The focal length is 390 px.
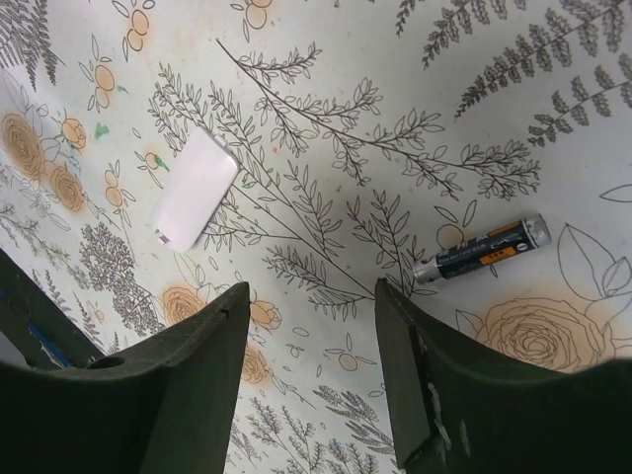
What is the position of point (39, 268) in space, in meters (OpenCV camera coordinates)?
(-0.204, 0.020, 0.283)

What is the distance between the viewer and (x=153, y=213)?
194 mm

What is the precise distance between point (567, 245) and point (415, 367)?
0.211ft

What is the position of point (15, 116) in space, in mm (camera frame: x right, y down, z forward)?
(-176, -73, 225)

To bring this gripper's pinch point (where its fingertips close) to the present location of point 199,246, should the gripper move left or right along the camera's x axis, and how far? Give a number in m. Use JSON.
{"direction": "left", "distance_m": 0.056}

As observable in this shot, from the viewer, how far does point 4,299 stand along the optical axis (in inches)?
13.45

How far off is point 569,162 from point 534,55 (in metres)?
0.03

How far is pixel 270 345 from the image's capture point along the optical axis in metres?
0.20

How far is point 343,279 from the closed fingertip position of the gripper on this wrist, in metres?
0.02

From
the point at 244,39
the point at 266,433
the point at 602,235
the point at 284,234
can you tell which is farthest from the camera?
the point at 266,433

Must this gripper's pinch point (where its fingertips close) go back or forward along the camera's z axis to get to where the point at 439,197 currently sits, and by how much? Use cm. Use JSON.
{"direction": "back", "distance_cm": 2.1}

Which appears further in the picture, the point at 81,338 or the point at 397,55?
the point at 81,338

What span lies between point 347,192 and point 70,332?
0.918 ft

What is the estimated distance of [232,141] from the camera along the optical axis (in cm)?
15.9

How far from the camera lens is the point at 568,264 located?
117mm

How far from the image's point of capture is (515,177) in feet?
0.38

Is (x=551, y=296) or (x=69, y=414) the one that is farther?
(x=551, y=296)

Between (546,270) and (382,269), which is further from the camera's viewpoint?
(382,269)

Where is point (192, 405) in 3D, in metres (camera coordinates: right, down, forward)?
(-0.026, 0.034, 0.081)

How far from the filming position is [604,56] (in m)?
0.10

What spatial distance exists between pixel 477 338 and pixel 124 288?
0.20 metres

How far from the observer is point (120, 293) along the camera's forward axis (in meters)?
0.24

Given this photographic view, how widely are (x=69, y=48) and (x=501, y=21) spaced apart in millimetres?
188

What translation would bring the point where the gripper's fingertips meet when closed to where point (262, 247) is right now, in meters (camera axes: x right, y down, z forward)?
(-0.023, -0.016, 0.024)

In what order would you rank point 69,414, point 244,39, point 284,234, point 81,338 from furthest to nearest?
1. point 81,338
2. point 284,234
3. point 244,39
4. point 69,414

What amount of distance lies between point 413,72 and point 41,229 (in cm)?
26.3

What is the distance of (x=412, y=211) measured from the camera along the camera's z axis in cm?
13.4
